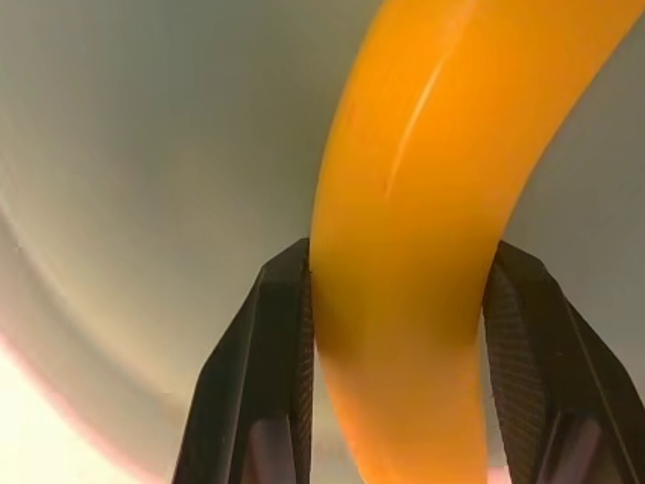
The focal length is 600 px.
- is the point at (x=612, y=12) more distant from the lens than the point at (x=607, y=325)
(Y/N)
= N
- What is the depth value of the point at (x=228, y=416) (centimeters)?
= 7.9
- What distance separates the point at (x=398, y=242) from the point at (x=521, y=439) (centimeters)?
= 3.7
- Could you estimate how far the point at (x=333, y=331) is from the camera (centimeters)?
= 10.9
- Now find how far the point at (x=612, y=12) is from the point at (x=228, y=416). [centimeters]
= 8.4
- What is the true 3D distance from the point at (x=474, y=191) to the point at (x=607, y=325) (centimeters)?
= 7.6
